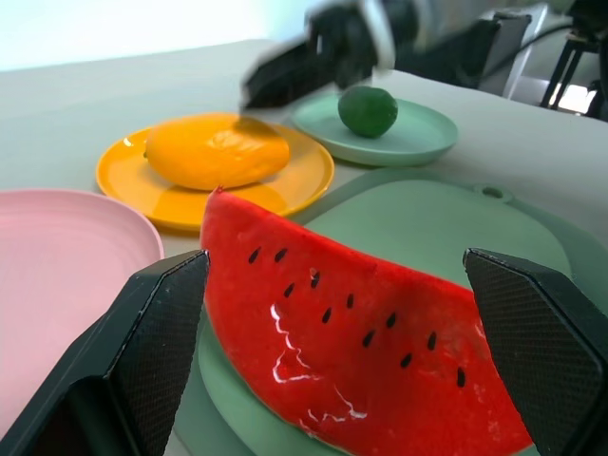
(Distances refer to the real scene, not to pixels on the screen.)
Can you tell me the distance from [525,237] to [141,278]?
286 mm

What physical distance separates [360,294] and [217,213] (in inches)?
2.75

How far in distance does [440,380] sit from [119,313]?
9.7cm

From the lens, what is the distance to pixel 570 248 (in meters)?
0.274

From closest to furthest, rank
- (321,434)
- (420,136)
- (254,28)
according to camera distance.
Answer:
(321,434), (420,136), (254,28)

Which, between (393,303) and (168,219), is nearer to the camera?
(393,303)

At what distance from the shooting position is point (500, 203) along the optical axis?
0.321 m

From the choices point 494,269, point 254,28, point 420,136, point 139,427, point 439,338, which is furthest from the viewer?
point 254,28

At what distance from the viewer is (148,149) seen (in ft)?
0.937

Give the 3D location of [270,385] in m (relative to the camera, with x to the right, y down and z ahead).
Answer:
(-0.014, 0.061, 0.146)

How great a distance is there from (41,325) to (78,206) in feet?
0.313

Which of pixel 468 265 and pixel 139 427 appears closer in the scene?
pixel 139 427

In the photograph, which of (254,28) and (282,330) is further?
(254,28)

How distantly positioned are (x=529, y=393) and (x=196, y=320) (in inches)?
2.93

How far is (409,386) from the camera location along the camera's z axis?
0.121m

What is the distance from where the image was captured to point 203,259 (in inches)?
3.92

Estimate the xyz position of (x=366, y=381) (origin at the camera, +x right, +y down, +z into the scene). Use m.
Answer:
(0.021, 0.052, 0.128)

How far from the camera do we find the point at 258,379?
148 mm

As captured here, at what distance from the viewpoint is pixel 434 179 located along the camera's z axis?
14.04 inches

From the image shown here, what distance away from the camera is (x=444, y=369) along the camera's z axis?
11.7 centimetres

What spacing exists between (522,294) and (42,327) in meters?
0.216

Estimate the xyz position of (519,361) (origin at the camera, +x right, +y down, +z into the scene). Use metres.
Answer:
(0.044, 0.027, 0.077)

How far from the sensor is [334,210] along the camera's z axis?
29.9 centimetres
